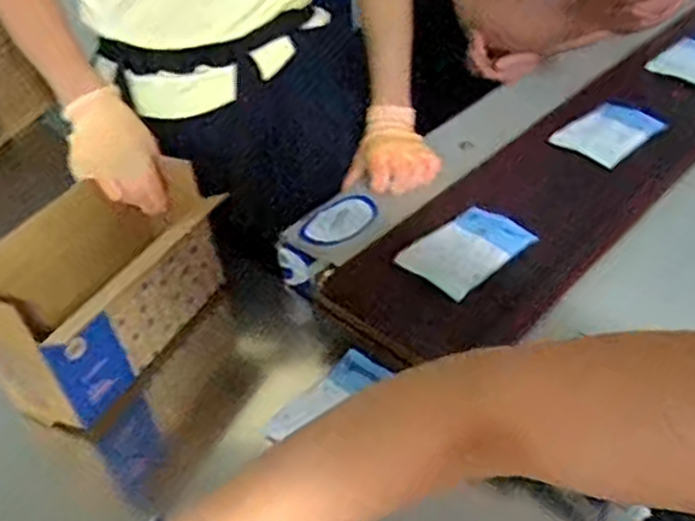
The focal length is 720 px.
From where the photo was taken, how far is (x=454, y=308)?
0.728 metres

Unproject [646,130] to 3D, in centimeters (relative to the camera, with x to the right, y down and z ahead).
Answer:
(38.8, -16.9, 93.1)

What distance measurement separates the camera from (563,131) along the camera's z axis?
3.066 feet

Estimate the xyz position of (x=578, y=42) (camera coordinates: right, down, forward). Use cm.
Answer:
(31.9, -30.1, 98.9)

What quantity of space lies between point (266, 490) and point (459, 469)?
107 millimetres

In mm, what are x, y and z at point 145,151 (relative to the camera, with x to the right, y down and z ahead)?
(-217, -118, 774)

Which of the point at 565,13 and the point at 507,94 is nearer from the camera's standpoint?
the point at 565,13

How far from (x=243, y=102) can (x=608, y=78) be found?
0.593 metres

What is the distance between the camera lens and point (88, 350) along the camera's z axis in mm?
686

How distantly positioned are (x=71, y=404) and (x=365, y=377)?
285mm

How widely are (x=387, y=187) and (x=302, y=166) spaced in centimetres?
10.8

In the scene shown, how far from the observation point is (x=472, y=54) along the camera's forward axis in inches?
40.32

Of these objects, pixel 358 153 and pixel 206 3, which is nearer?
pixel 206 3

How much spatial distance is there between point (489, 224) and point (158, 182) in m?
0.361

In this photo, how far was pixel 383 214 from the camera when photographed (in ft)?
2.838

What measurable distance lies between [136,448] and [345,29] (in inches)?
21.51

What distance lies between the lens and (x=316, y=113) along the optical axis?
2.849ft

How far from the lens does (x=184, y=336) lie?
814 mm

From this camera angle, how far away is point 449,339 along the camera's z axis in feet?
2.462

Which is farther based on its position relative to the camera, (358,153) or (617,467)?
(358,153)

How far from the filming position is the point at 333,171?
898 millimetres

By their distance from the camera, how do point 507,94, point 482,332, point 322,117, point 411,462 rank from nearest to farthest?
point 411,462, point 482,332, point 322,117, point 507,94

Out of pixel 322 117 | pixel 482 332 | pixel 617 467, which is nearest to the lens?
pixel 617 467
